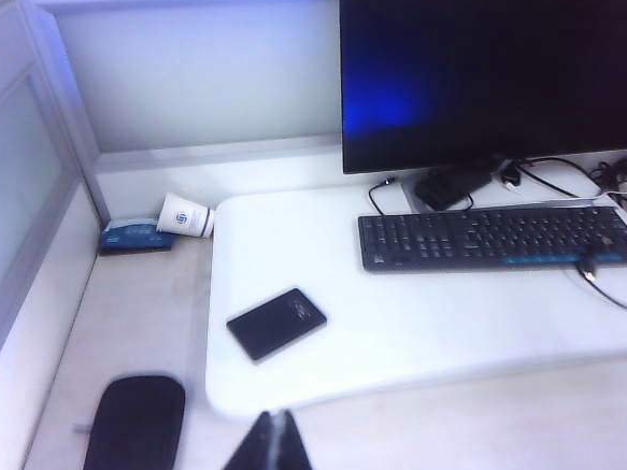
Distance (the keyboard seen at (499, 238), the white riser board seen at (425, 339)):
239 mm
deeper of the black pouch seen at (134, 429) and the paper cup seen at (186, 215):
The paper cup
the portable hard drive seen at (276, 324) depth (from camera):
678 mm
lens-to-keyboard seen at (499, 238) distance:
786 mm
